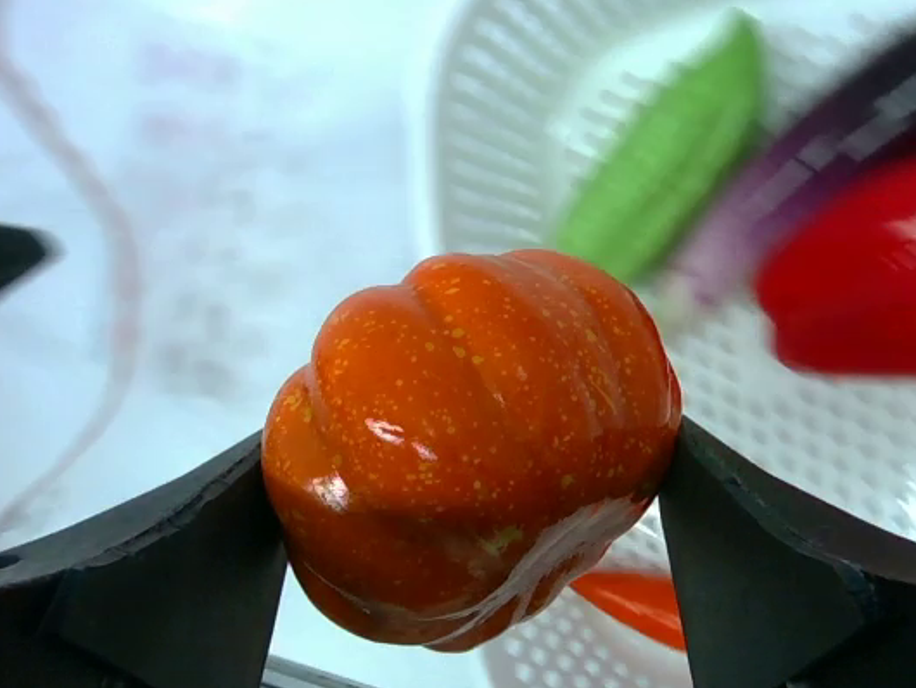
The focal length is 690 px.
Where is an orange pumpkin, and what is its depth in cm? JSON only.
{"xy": [467, 382], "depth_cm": 9.8}
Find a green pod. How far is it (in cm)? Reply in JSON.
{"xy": [674, 149], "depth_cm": 26.3}
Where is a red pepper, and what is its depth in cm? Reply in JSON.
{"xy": [908, 270], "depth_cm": 21.8}
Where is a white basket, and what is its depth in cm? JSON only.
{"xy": [467, 132], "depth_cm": 27.3}
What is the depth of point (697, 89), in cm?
26.2
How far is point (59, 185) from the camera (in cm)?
53.5
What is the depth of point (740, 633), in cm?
9.4
